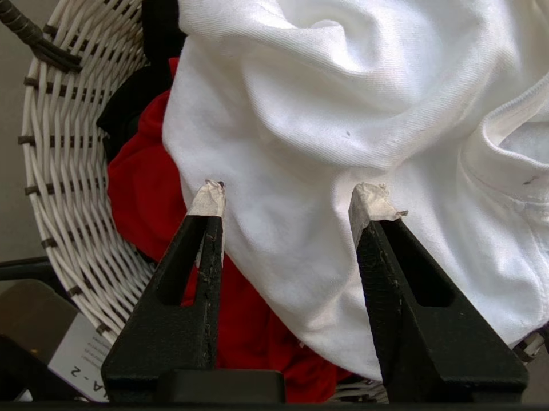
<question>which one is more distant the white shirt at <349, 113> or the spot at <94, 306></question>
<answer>The spot at <94, 306>.</answer>
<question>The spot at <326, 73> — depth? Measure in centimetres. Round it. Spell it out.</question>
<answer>Thirteen centimetres.</answer>
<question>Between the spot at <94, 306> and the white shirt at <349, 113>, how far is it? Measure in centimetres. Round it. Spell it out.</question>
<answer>Twenty-six centimetres.</answer>
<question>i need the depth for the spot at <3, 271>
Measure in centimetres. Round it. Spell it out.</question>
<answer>Forty-one centimetres.</answer>
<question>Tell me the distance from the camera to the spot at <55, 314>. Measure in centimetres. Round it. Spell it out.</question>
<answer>Thirty-eight centimetres.</answer>
